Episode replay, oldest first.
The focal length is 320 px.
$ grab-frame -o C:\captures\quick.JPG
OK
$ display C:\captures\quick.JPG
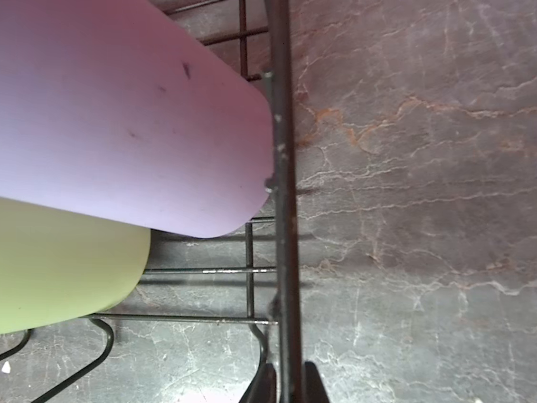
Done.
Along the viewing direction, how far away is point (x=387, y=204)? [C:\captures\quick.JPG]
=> Its depth is about 17.4 centimetres.
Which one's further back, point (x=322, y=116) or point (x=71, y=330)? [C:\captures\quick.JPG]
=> Point (x=71, y=330) is more distant.
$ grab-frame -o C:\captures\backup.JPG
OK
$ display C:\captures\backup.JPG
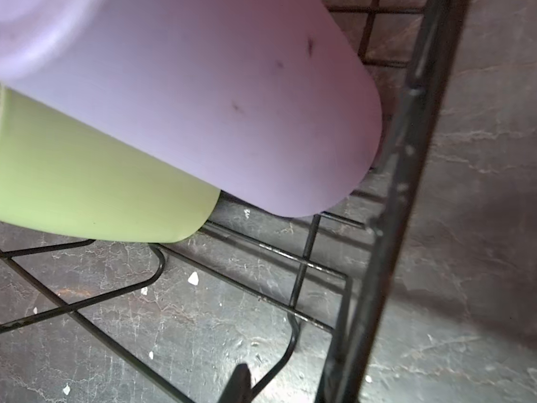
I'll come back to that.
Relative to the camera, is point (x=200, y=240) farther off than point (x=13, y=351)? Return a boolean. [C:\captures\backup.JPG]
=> false
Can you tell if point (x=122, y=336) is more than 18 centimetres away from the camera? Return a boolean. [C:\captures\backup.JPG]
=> true
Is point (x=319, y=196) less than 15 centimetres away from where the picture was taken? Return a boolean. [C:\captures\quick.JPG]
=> false
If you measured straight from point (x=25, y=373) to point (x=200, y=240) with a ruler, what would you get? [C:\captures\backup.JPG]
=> They're about 23.1 centimetres apart.
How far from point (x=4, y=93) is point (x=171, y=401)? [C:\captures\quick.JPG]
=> Roughly 19.8 centimetres in a straight line.
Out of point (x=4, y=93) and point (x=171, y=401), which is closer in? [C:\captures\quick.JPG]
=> Point (x=4, y=93), it seems.
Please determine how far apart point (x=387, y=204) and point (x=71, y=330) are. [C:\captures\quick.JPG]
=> The distance is about 23.6 centimetres.
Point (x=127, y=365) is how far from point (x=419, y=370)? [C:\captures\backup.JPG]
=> They're about 20.6 centimetres apart.
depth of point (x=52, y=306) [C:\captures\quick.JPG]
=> Its depth is about 15.9 centimetres.
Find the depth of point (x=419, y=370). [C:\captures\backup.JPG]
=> Maybe 15.3 centimetres.
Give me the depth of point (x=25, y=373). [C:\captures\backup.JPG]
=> Estimated at 30.7 centimetres.
